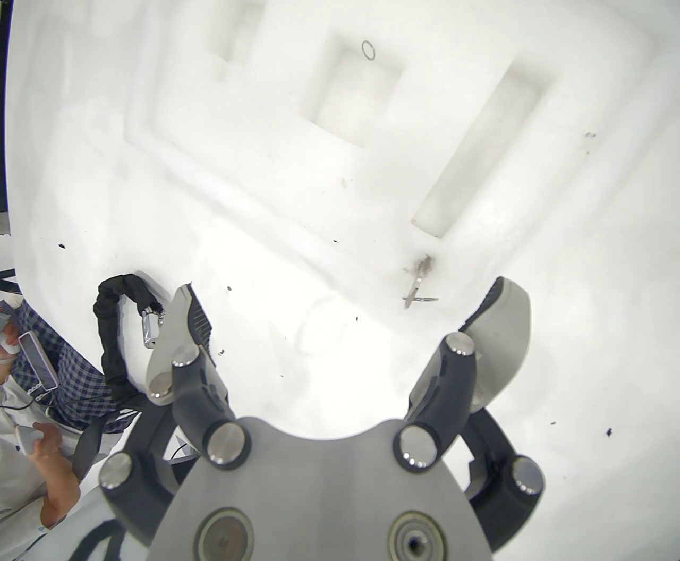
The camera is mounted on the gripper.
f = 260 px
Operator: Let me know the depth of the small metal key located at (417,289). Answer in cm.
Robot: 16.3
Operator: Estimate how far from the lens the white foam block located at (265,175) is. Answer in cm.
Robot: 17.8
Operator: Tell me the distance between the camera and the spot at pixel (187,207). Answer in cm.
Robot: 25.2
